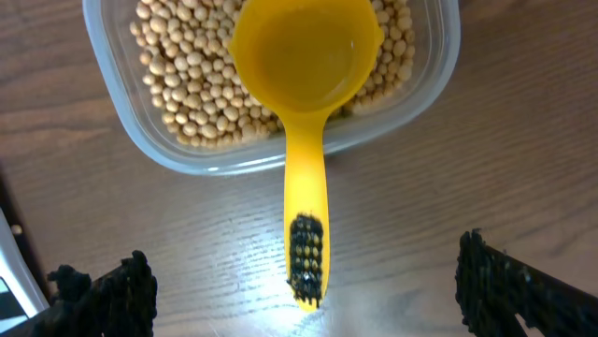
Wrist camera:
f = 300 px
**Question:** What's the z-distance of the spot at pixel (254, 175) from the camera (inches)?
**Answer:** 8.7 in

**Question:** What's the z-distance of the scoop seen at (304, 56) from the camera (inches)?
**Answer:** 5.8 in

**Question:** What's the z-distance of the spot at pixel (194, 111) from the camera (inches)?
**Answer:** 6.2 in

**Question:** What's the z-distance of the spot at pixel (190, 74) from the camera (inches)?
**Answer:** 6.2 in

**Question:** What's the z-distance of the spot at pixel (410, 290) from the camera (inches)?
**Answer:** 9.3 in

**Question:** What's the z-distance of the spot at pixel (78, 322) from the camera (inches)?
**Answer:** 2.6 in

